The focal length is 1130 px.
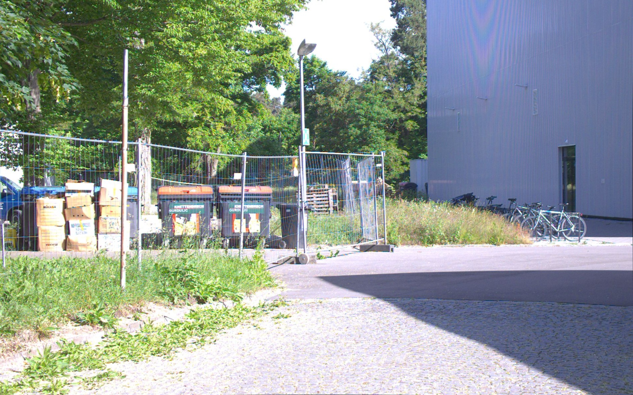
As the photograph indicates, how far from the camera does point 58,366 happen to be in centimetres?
917

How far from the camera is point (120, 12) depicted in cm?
2607

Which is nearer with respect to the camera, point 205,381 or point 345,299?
point 205,381

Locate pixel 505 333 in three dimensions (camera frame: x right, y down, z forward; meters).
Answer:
(1.90, 1.39, 11.23)

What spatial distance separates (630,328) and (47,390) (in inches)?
247

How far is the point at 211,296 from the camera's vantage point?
1372 centimetres

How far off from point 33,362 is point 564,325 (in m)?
5.57

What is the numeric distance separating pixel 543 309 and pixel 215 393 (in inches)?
245

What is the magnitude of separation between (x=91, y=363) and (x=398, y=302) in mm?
5436

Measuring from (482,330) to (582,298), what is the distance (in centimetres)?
348

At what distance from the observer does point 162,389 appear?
8373mm

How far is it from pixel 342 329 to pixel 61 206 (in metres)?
14.4

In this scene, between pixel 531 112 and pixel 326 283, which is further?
pixel 531 112

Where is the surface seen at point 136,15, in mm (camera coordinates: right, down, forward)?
(-4463, -4428, 28321)

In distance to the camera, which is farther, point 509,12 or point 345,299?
point 509,12

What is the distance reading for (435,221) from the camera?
27611 mm

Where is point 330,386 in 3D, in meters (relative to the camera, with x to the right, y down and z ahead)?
(0.12, 1.42, 8.36)

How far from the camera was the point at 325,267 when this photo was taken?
19954 millimetres

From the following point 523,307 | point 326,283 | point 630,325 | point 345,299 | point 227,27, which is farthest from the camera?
point 227,27

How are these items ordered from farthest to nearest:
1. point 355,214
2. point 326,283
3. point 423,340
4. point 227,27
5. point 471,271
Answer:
point 355,214
point 227,27
point 471,271
point 326,283
point 423,340

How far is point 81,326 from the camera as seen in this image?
441 inches

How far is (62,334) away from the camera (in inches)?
418

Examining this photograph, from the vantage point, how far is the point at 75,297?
470 inches
